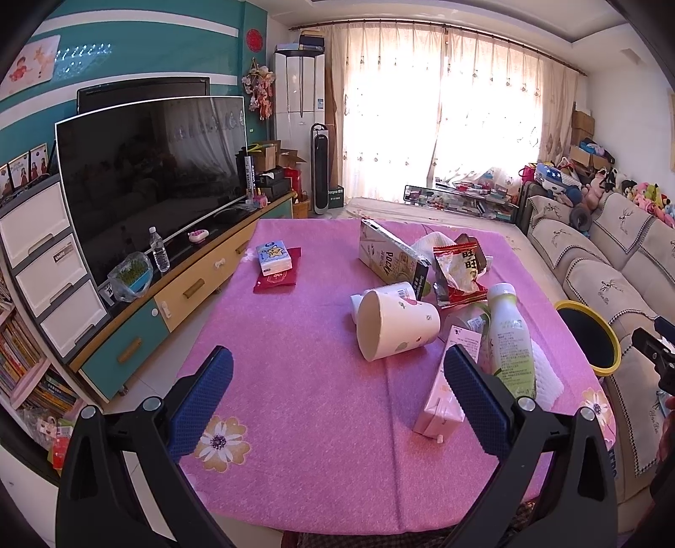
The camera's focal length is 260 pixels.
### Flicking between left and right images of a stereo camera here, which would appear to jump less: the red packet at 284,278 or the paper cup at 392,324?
The red packet.

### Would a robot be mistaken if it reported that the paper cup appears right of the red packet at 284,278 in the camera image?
No.

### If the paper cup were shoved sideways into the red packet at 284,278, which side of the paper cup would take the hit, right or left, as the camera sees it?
Left.

